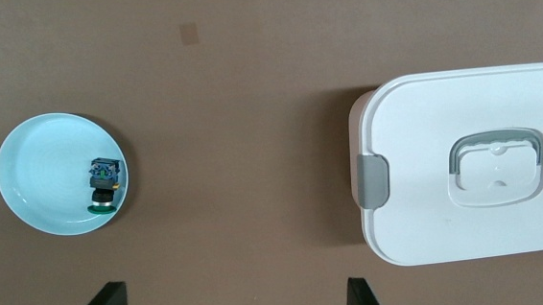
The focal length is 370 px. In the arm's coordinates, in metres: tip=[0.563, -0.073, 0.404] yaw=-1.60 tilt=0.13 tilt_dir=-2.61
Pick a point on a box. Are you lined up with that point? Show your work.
Box: pixel (471, 165)
Going straight down, the gripper lands at: (237, 133)
Error right in the picture ≈ 0.274 m
Error up in the picture ≈ -0.019 m
Picture right, in the arm's axes = (cos(yaw), sin(yaw)) = (cos(-1.60), sin(-1.60)) = (-0.029, -1.000)
Picture up, in the arm's axes = (-sin(yaw), cos(yaw)) = (1.000, -0.029)
Move = error right × picture right + error up × picture up = 0.274 × (-0.029, -1.000) + (-0.019) × (1.000, -0.029) = (-0.027, -0.273) m
Goal = tip + move = (0.563, -0.073) + (-0.027, -0.273) = (0.536, -0.346) m
Length of the move = √((-0.027)² + (-0.273)²) = 0.274 m
Lined up (within 0.02 m)? 0.274 ≥ 0.02, so no
